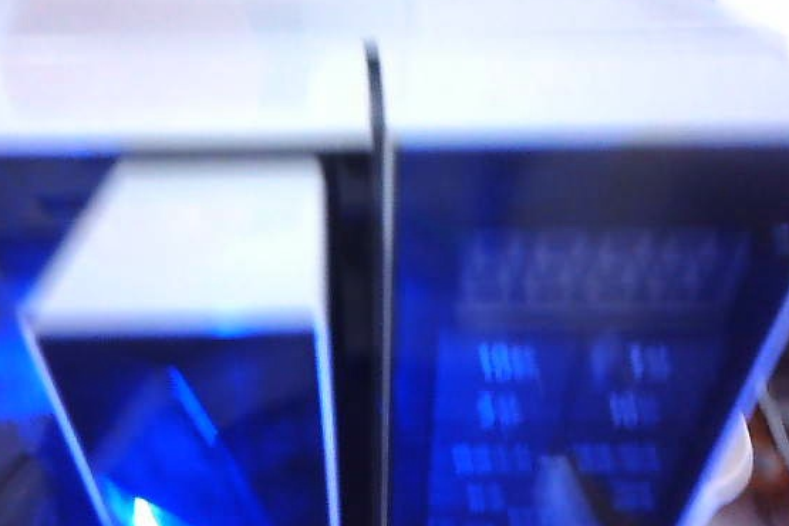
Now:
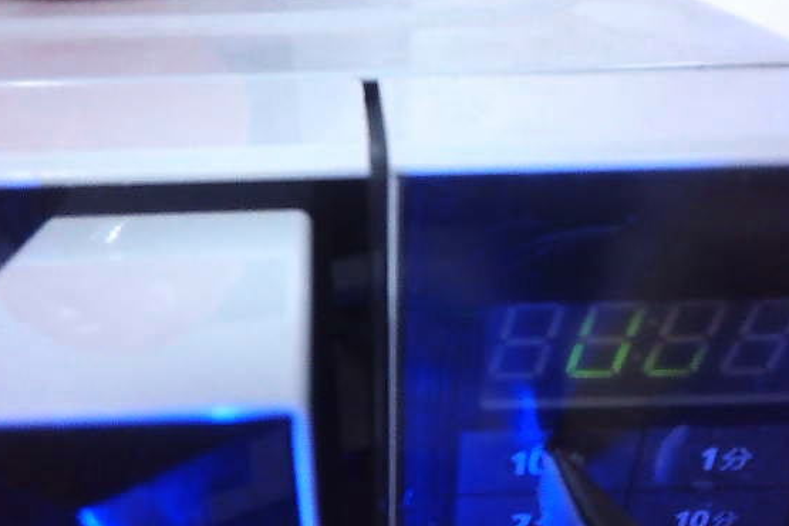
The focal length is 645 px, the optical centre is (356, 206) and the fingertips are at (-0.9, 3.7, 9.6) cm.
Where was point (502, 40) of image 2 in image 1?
out of view
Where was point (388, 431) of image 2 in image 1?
[383, 336]
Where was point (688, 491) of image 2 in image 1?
[617, 377]
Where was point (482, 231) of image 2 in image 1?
[458, 184]
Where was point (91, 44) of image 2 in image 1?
[122, 1]
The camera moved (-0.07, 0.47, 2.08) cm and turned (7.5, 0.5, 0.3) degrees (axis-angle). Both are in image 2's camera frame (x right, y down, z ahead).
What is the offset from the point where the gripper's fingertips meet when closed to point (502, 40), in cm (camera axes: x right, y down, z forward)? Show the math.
Match in image 1: out of view, so can't triangulate
Estimated depth: about 11.5 cm
Right of the camera = (x - centre x) * depth / focal length = (502 - 356) * 11.5 / 645 = 2.6 cm
Down from the camera = (y - centre y) * depth / focal length = (40 - 206) * 11.5 / 645 = -3.0 cm
Offset = (right, down, depth) - fingertips = (2.6, -3.0, 11.5) - (-0.9, 3.7, 9.6) = (3.5, -6.7, 1.9) cm
Between the fingers? no
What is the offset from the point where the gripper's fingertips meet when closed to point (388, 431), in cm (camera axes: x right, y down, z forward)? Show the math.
Match in image 1: (383, 336)
Lens distortion: small
Corrected for the turn = (383, 336) rotated by (-7.5, -0.5, -0.3) degrees = (379, 427)
Shift in x = 379 - 388 = -9 px, too small to triangulate
Estimated depth: about 9.5 cm
Right of the camera = (x - centre x) * depth / focal length = (388 - 356) * 9.5 / 645 = 0.5 cm
Down from the camera = (y - centre y) * depth / focal length = (431 - 206) * 9.5 / 645 = 3.3 cm
Offset = (right, down, depth) - fingertips = (0.5, 3.3, 9.5) - (-0.9, 3.7, 9.6) = (1.4, -0.4, -0.1) cm
Between the fingers? yes
